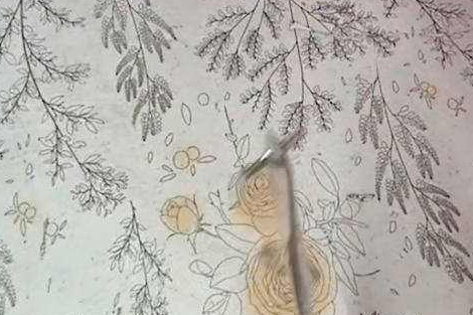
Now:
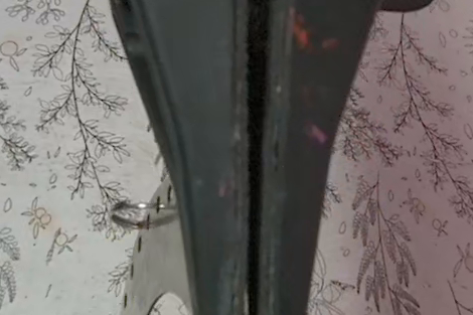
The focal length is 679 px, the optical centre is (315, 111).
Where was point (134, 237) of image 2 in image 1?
[127, 206]
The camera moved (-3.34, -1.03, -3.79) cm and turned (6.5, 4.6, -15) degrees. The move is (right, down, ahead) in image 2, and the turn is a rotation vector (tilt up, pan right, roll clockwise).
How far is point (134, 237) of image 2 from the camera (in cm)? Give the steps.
In image 1: (127, 206)
Lens distortion: small, but non-square pixels can throw off triangulation
Depth ≈ 33.7 cm
